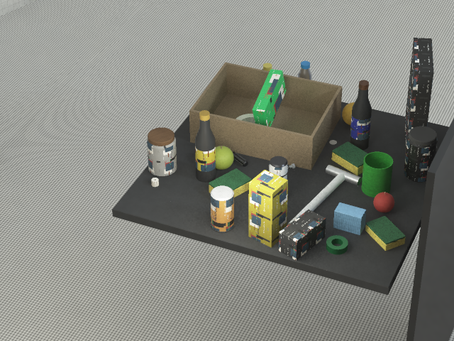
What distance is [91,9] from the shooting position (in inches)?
227.41

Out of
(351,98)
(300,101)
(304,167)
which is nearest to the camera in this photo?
(304,167)

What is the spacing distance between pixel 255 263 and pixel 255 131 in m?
0.88

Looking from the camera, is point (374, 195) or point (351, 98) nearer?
point (374, 195)

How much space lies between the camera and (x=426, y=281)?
122.99 inches

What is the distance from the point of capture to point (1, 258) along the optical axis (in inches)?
169.19

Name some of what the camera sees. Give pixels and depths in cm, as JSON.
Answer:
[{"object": "sponge", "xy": [232, 182], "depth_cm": 341.5}, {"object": "mug", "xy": [377, 173], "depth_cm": 335.7}]

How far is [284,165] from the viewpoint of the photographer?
3.32m

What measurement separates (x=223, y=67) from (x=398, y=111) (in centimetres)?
149.7

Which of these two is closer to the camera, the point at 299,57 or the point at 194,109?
the point at 194,109

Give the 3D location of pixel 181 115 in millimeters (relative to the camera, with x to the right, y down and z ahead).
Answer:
(-199, -239, 5034)

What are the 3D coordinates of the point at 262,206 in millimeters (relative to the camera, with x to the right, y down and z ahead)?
(98, 98, 3170)

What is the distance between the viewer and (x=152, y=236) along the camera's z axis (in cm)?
439.2

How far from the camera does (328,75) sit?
528.1 centimetres

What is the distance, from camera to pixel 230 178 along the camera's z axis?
342.9 cm

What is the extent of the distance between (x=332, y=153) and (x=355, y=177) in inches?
5.21

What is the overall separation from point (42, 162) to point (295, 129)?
1.47 metres

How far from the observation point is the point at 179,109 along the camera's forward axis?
507.4 cm
